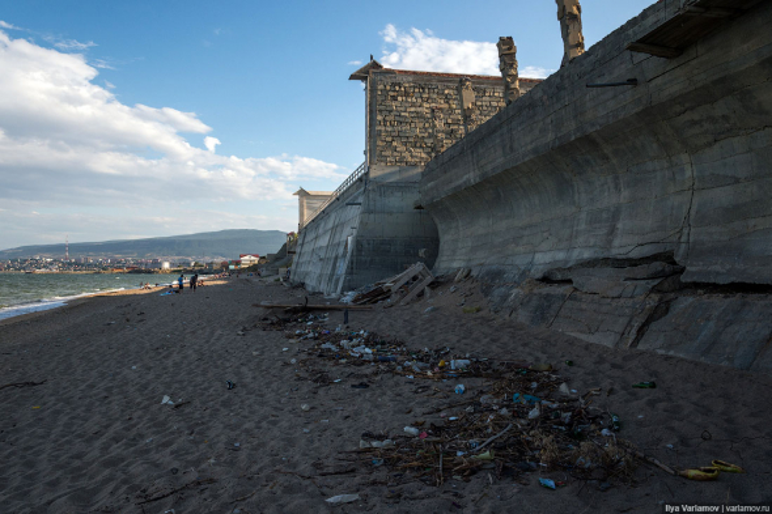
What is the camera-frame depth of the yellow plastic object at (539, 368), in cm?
589.5
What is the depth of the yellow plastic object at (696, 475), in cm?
302.9
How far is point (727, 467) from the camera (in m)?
3.048
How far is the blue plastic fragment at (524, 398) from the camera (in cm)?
487.1
